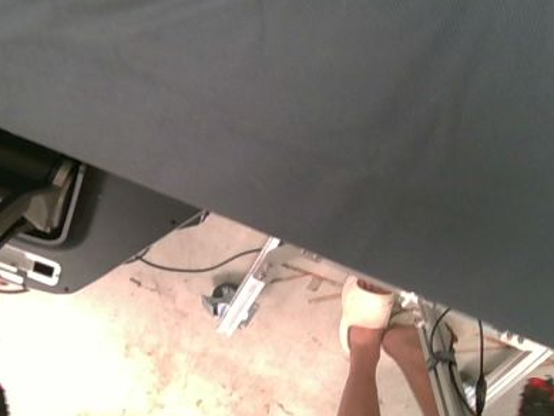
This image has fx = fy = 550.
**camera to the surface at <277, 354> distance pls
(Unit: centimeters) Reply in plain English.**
It's 143.7 cm away.

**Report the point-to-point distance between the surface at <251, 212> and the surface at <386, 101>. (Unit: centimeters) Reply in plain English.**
Around 7.8 cm, point to point.

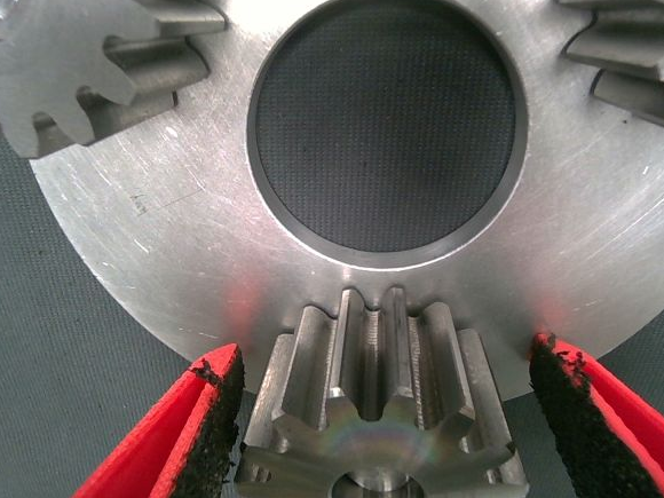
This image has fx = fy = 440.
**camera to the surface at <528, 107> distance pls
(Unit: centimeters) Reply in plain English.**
It's 7.4 cm away.

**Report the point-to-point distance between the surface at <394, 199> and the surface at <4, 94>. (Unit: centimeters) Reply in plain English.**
Around 6.3 cm, point to point.

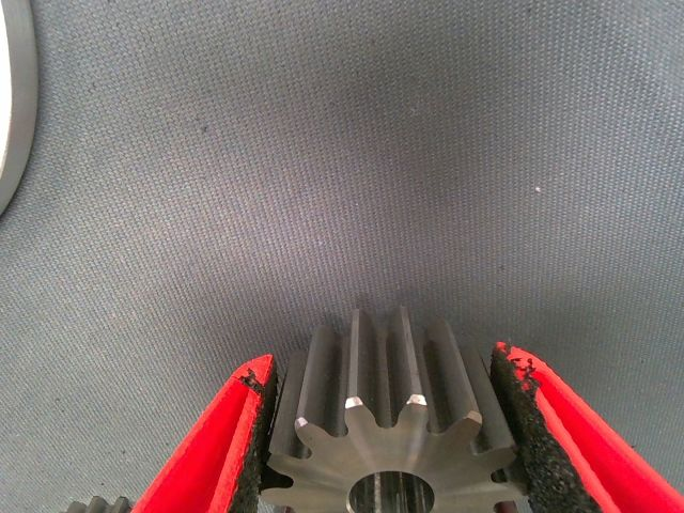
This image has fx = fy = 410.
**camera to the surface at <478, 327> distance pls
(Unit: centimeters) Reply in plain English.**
It's 10.6 cm away.

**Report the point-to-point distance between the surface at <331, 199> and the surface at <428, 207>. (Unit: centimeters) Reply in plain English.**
Around 2.2 cm, point to point.

